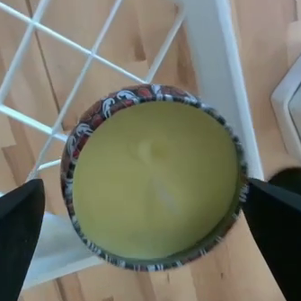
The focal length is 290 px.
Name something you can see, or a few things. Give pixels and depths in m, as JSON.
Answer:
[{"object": "patterned candle tin", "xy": [153, 179], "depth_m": 0.105}]

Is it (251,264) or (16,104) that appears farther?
(251,264)

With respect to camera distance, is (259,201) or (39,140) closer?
(259,201)

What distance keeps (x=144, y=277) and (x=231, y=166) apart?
24.9cm

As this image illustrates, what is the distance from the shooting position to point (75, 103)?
25.8cm

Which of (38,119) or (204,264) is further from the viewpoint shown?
(204,264)

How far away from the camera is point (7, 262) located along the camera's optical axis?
2.95 inches

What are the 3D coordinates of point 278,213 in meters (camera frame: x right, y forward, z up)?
(0.038, 0.091, -0.019)

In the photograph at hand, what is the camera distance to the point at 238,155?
4.05 inches

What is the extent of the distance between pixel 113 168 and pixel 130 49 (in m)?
0.184

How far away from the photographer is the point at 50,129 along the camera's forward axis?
25.8 cm

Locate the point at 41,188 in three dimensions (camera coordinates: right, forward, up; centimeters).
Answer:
(-3.9, 10.1, -1.4)

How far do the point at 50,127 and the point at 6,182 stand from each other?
0.066 meters

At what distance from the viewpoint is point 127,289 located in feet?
1.029

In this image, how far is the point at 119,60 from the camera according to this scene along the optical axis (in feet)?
0.844

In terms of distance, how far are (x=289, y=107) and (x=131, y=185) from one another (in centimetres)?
22.0

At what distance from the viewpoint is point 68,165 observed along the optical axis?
9.0cm

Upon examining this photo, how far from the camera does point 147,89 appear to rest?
0.094m
